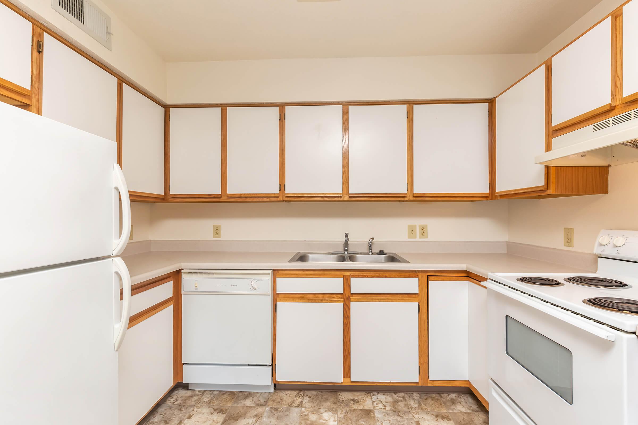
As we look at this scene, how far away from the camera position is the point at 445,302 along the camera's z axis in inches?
76.9

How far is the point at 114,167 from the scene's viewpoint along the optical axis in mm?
1091

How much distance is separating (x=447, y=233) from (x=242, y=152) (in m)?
1.79

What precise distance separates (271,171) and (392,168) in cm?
91

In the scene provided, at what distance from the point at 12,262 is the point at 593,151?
2.13 m

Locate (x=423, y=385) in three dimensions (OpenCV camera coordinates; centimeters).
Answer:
(69, 115, 197)

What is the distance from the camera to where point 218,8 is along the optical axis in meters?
1.73

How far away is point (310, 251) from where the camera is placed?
2504 millimetres

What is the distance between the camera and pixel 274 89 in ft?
7.54

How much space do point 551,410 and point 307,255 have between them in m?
1.70

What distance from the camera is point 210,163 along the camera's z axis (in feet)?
7.54

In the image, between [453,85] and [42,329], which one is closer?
[42,329]

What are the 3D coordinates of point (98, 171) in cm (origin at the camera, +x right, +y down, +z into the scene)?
(-74, -14, 100)

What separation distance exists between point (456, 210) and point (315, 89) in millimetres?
1517

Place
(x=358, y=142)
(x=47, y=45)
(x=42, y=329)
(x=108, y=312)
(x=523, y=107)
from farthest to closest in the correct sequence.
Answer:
(x=358, y=142) → (x=523, y=107) → (x=47, y=45) → (x=108, y=312) → (x=42, y=329)

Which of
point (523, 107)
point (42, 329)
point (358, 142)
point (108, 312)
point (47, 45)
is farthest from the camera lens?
point (358, 142)

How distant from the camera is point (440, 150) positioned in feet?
7.25

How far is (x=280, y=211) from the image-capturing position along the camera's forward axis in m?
2.56

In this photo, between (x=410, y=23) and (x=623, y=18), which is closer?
(x=623, y=18)

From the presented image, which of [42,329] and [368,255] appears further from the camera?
[368,255]

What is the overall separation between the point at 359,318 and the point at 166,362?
1.25 meters

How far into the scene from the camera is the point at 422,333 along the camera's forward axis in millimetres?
1955

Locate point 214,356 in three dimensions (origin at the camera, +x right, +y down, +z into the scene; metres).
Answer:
(-0.69, 0.96, 1.99)
